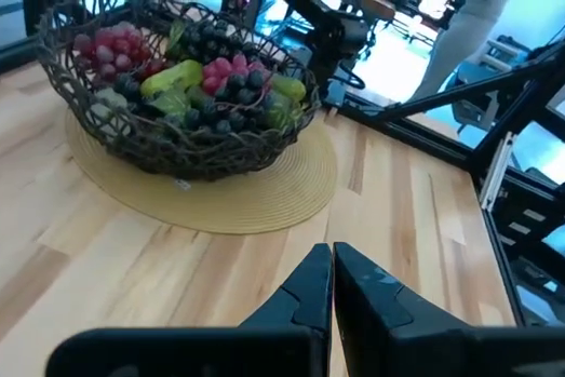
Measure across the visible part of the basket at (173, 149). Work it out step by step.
Real size ~ 27.3 cm
Edges: (41, 21), (289, 144)
Apparent size = sqrt((289 - 41)**2 + (144 - 21)**2) = 277 px
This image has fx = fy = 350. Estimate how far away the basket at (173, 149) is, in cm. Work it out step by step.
Distance = focal length * real size / apparent size = 350 * 27.3 / 277 = 34.5 cm
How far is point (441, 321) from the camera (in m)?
0.060
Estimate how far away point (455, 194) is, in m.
0.631
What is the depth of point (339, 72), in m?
0.691
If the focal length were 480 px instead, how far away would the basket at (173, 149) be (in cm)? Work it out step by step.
Distance = focal length * real size / apparent size = 480 * 27.3 / 277 = 47.3 cm
